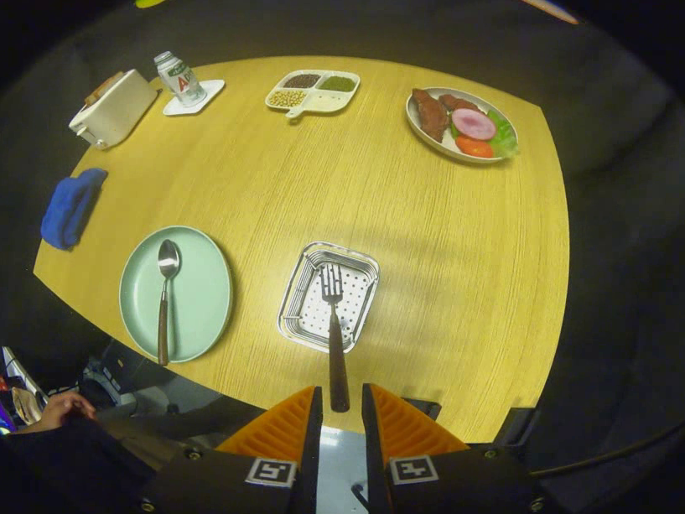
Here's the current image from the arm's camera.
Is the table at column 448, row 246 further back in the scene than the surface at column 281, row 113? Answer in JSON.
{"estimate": false}

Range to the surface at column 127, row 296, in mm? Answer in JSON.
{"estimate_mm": 327}

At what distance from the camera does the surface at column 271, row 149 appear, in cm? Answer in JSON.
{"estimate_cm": 40}

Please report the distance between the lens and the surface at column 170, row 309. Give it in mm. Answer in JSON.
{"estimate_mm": 338}

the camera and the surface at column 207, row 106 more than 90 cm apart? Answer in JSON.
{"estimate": false}

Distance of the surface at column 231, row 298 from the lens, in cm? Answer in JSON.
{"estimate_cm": 32}

